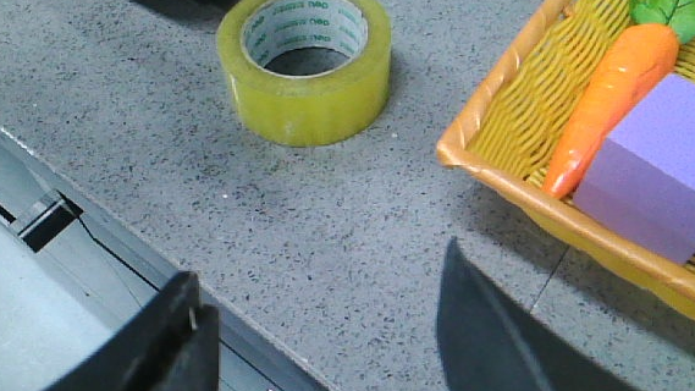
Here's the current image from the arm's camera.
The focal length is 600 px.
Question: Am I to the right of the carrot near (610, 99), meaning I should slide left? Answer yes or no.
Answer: no

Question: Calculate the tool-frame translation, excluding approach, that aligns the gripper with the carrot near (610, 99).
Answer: right: 164 mm, down: 25 mm

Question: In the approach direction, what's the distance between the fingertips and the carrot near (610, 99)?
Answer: roughly 233 mm

